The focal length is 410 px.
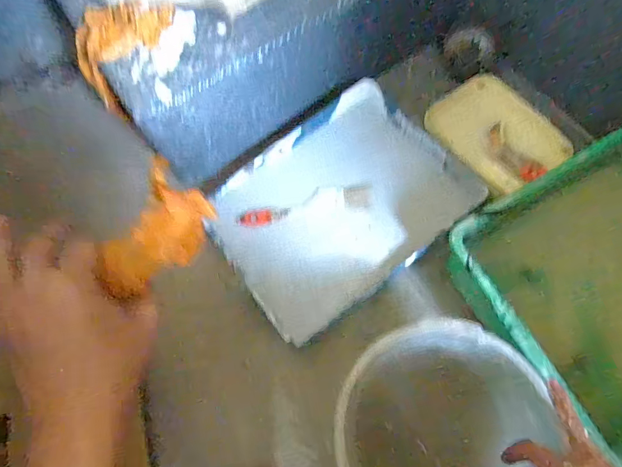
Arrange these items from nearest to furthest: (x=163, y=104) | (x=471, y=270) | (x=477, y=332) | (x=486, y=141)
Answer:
(x=477, y=332)
(x=471, y=270)
(x=163, y=104)
(x=486, y=141)

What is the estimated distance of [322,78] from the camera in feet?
2.159

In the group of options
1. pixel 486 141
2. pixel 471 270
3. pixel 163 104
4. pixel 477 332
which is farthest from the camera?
pixel 486 141

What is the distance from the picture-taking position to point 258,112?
647mm

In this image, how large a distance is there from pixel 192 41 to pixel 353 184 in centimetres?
31.4

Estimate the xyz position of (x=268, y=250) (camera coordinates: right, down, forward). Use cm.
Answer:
(-6.4, 2.5, 61.6)

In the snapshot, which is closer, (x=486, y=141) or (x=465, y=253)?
(x=465, y=253)

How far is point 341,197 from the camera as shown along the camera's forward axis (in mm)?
641

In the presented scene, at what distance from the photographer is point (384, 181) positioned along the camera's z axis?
64.5 centimetres

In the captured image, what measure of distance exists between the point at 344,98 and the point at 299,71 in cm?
10.0

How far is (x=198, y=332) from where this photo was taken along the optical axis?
1.977 feet

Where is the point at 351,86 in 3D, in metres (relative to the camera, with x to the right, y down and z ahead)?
(0.068, -0.250, 0.691)

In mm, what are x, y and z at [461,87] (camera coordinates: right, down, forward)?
(245, -238, 661)

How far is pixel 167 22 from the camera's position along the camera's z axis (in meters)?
0.571

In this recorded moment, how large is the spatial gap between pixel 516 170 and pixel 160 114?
0.509 m

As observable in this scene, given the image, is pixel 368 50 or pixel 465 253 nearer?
pixel 465 253

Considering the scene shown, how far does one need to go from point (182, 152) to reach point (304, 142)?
19.4cm

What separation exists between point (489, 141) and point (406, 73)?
0.181m

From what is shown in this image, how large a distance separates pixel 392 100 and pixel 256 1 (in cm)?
26.1

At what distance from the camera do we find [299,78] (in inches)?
24.91

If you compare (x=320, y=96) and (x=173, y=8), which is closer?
(x=173, y=8)

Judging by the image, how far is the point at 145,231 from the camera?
0.286m

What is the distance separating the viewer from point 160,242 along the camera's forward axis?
294 mm
